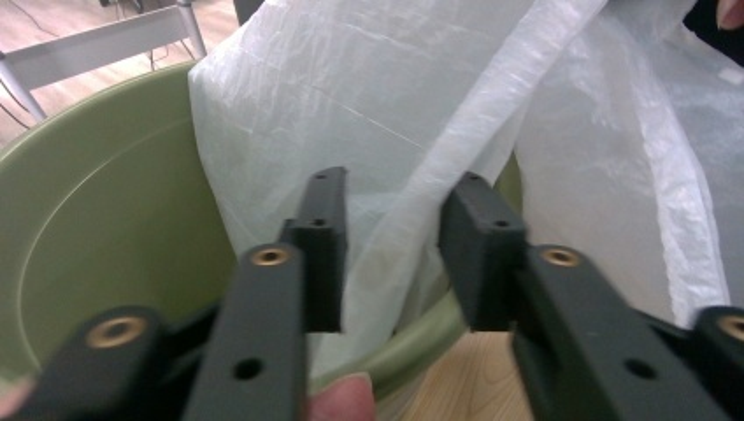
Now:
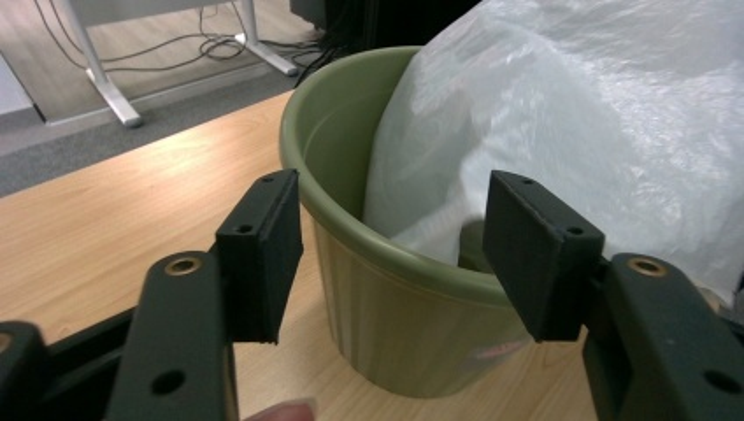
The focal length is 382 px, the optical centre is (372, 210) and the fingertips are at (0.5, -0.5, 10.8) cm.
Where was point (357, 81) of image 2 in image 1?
[140, 113]
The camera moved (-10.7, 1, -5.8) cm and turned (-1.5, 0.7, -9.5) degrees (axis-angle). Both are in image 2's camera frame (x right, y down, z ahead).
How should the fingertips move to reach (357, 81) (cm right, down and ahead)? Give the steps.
Same point in image 1: (140, 113)
Lens distortion: small
Without the rotation = (140, 113) rotated by (1.5, -0.7, 9.5) degrees = (152, 64)
Shift in x = 152 - 357 = -205 px
Pixels from centre = 152 - 372 = -220 px
Depth = (focal length · move right - pixels from centre · move ahead) / shift = (382 · (-10.7) - (-220) · (-5.8)) / (-205) = (-4087.4 - 1276) / (-205) = -5363.4 / (-205) = 26.2 cm
Right of the camera = (x - centre x) · depth / focal length = (357 - 372) · 26.2 / 382 = -1.0 cm
Down from the camera = (y - centre y) · depth / focal length = (81 - 210) · 26.2 / 382 = -8.8 cm
From the fingertips = (right, down, depth) - fingertips = (-1.0, -8.8, 26.2) - (0.5, -0.5, 10.8) = (-1.5, -8.3, 15.4) cm
Between the fingers? no
